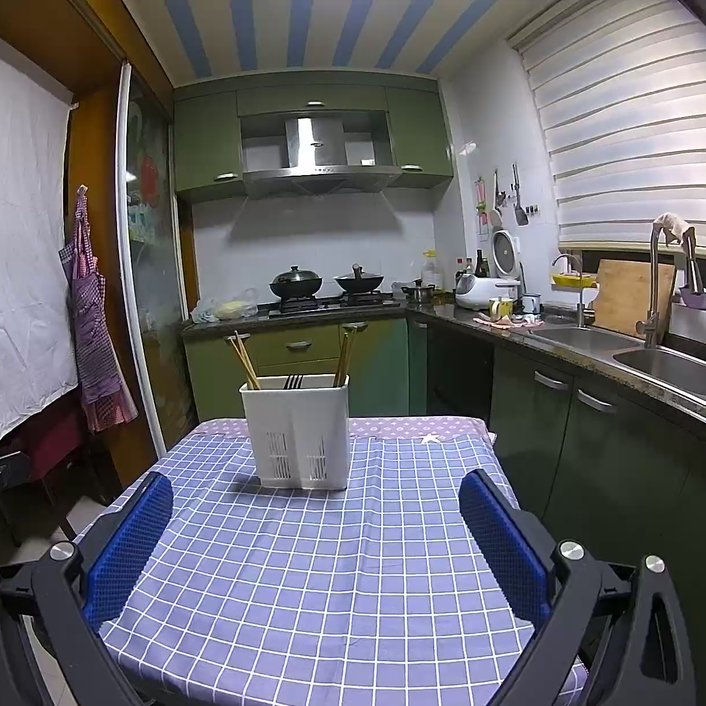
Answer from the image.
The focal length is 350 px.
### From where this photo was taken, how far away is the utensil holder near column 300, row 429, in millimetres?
Somewhere near 474 mm.

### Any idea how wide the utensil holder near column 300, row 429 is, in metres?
0.139 m, roughly.

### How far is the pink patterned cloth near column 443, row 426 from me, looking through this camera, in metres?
Close to 0.659 m.

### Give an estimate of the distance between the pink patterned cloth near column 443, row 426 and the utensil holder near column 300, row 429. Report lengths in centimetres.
Roughly 33.2 cm in a straight line.

